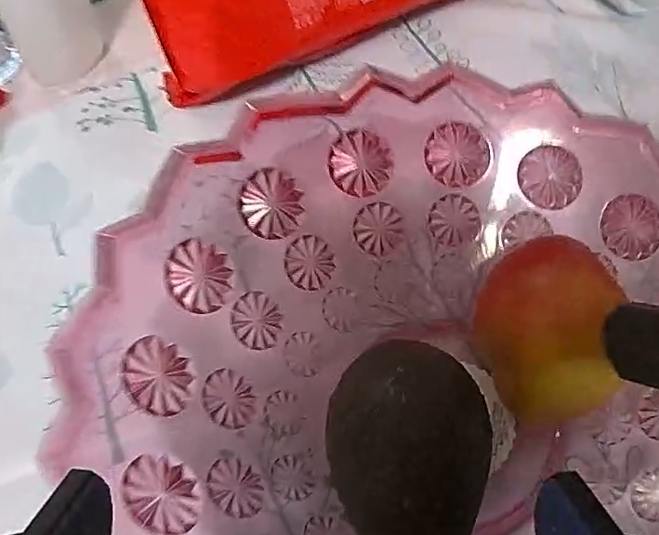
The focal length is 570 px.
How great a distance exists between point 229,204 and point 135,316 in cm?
5.9

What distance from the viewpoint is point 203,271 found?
217 millimetres

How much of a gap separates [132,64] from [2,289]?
18.4 centimetres

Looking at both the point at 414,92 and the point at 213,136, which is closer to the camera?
the point at 414,92

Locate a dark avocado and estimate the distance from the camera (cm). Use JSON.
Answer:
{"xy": [409, 456], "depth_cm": 16.7}

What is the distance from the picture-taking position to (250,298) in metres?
0.226

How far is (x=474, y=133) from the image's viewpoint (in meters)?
0.244

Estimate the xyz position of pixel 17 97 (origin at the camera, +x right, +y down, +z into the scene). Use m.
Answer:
(-0.223, -0.127, 0.356)

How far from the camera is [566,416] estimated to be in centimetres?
18.9

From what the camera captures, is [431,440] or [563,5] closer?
[431,440]

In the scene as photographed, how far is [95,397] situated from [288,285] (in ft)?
0.309

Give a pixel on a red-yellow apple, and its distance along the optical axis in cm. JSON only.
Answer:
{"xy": [553, 335], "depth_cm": 18.0}

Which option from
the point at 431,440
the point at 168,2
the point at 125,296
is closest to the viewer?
the point at 431,440

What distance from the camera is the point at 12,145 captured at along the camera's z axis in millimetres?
328

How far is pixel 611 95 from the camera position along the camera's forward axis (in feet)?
1.096

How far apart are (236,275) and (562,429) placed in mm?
149

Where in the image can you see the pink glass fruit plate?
[181,215]

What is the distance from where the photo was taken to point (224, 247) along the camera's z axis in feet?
0.733

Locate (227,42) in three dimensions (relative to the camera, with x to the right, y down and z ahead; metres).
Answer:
(-0.055, -0.126, 0.296)

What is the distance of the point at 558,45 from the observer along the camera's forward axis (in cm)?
36.2
